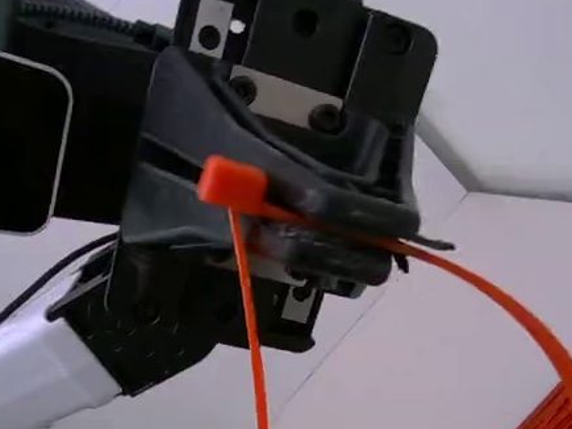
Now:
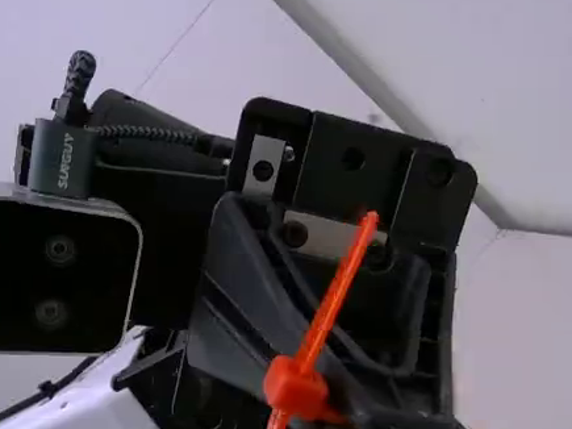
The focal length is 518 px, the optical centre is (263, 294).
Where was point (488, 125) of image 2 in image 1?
[460, 81]
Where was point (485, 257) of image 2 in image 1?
[453, 219]
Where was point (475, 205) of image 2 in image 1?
[444, 167]
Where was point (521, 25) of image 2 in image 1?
out of view
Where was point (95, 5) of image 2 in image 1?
out of view
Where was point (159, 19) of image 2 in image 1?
out of view
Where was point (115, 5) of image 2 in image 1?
out of view
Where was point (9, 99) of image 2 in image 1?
out of view
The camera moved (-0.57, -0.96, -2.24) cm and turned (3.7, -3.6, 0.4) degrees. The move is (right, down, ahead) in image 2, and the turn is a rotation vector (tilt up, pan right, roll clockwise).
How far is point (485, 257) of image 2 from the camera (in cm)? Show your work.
In image 1: (453, 219)
Lens distortion: small
Without the rotation = (453, 219) rotated by (-3.7, 3.6, -0.4) degrees = (489, 250)
Shift in y = 250 - 257 = -7 px, too small to triangulate
Depth by eye: about 89.2 cm
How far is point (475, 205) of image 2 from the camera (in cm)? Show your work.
In image 1: (444, 167)
Lens distortion: small
Without the rotation = (444, 167) rotated by (-3.7, 3.6, -0.4) degrees = (478, 198)
Shift in y = 198 - 205 = -7 px, too small to triangulate
Depth by eye: about 89.2 cm
